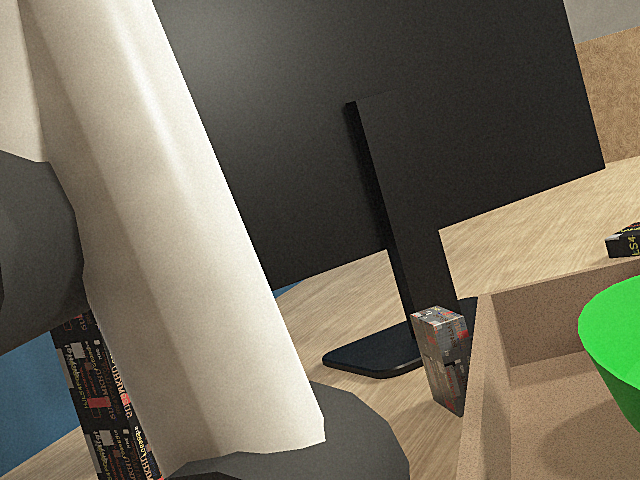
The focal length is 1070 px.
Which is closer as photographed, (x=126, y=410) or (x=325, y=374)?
(x=126, y=410)

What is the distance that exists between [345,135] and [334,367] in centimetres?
25.8

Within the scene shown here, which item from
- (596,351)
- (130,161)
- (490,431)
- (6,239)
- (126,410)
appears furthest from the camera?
(126,410)

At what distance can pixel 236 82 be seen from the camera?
43.24 inches

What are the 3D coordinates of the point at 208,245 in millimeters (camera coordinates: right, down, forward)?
(-51, 3, 488)

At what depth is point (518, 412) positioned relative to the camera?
86.9 centimetres

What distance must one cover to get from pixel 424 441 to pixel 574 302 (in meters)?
0.209

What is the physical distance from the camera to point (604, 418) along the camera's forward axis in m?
0.802

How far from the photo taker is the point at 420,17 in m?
1.191

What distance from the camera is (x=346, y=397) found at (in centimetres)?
56.1

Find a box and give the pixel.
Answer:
[444, 355]

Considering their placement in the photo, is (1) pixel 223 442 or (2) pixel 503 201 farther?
(2) pixel 503 201

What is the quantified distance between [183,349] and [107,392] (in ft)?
1.183

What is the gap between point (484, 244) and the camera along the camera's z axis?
169.3 cm

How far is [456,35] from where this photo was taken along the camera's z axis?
3.972 feet

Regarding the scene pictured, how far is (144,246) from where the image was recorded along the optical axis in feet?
1.570

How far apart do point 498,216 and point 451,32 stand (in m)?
0.772

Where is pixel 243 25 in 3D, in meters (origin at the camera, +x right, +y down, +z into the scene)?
(-0.079, -0.222, 1.102)
